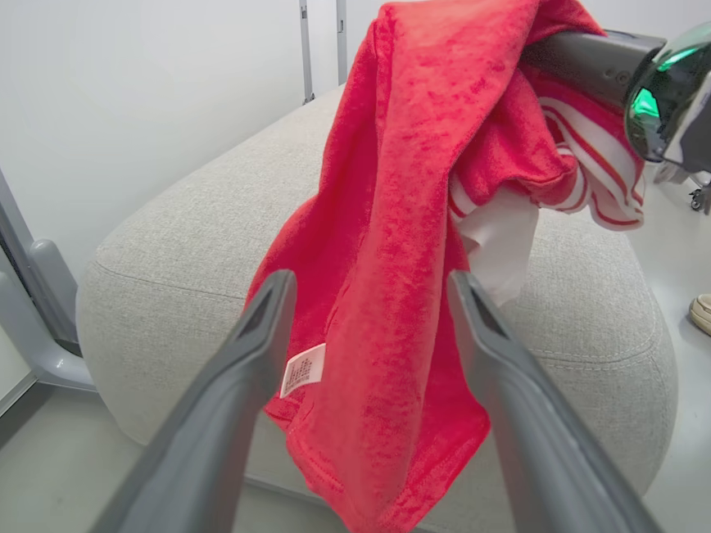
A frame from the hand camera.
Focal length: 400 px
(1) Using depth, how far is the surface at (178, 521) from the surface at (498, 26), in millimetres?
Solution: 186 millimetres
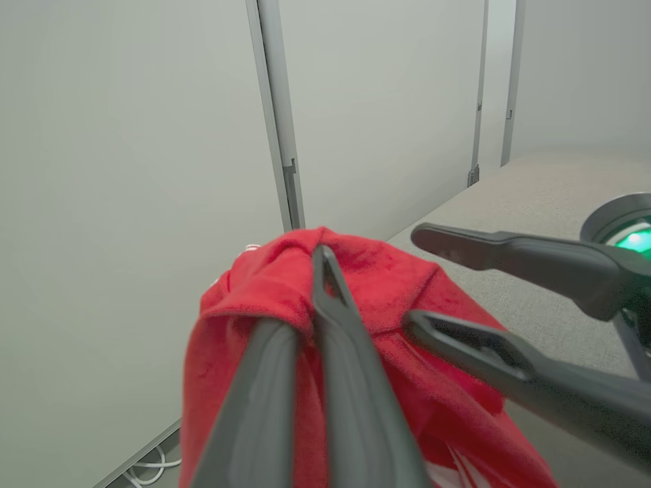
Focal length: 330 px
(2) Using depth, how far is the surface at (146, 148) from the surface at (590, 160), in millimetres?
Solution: 1140 millimetres
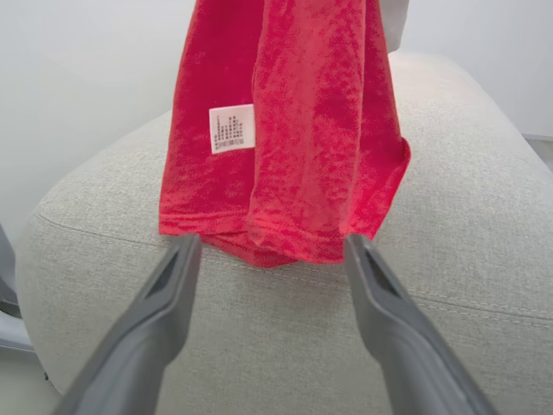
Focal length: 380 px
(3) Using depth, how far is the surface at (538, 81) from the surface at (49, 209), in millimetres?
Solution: 1437 millimetres
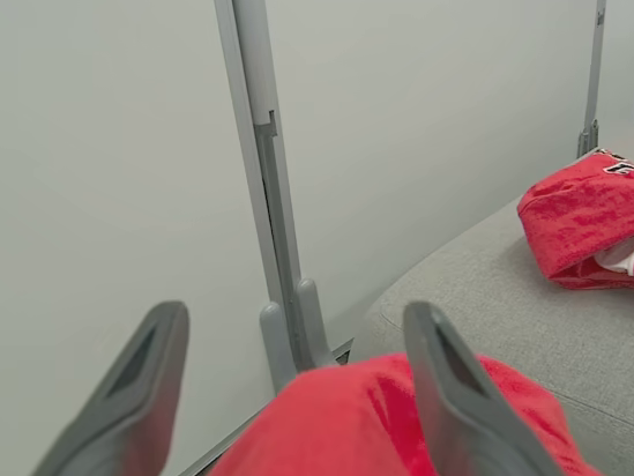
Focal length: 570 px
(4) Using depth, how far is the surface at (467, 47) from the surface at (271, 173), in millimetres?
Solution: 503 millimetres
